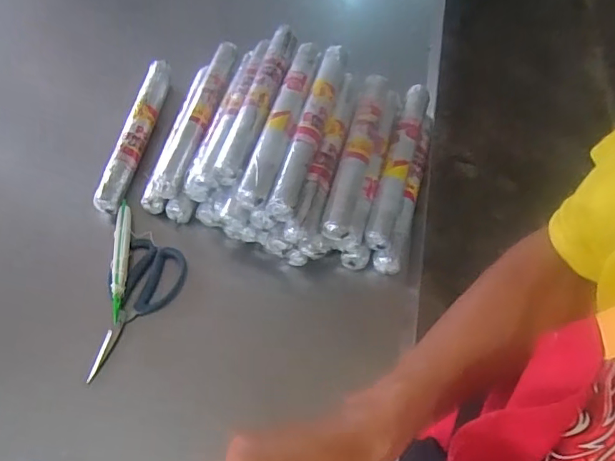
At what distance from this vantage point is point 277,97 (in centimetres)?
65.9

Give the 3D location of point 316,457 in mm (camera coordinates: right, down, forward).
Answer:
(5, 142, 309)

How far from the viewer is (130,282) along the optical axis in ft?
2.006

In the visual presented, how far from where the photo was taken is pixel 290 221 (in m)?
0.581

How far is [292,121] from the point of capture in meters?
0.635

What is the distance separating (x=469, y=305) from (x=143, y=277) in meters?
0.406

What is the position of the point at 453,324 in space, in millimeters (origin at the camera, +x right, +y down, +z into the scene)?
(108, 71, 379)

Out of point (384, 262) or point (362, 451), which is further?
point (384, 262)

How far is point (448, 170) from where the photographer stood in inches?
73.89

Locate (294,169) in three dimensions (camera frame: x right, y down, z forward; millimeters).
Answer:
(-16, -71, 587)

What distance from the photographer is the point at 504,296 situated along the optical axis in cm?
38.5

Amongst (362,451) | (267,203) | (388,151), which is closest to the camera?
(362,451)

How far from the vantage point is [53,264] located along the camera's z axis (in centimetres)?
70.1

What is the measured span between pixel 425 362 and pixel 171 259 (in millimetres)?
387

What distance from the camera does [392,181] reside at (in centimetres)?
68.2

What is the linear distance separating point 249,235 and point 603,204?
389mm

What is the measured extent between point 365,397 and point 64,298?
1.698 ft

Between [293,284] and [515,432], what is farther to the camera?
[293,284]

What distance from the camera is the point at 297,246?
60.3 centimetres

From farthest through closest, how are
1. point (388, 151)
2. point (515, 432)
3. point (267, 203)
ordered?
1. point (388, 151)
2. point (267, 203)
3. point (515, 432)

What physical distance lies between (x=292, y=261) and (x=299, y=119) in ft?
0.598

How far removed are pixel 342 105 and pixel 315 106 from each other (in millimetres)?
52

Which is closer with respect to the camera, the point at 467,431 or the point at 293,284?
the point at 467,431
